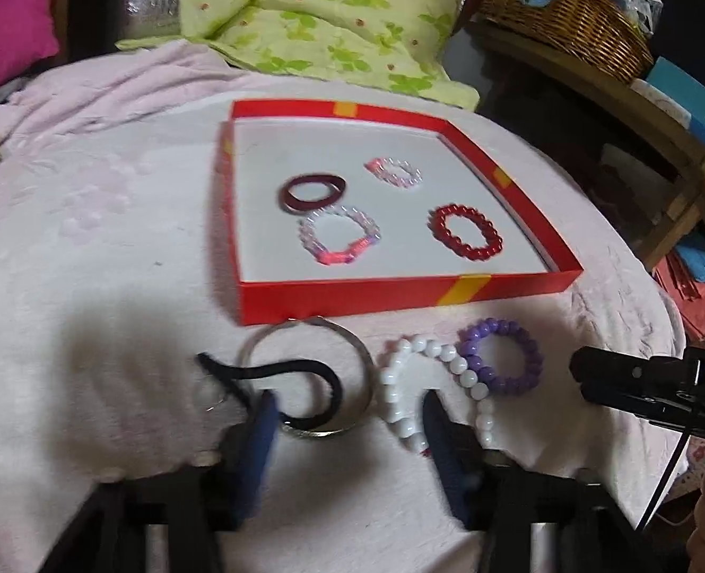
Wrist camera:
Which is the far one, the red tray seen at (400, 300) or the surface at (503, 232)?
The surface at (503, 232) sits farther back.
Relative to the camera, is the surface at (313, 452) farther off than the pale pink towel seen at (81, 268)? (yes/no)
no
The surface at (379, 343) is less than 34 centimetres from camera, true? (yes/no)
yes
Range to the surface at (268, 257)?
Close to 18.6 centimetres.
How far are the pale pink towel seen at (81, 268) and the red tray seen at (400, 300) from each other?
approx 20.2 centimetres
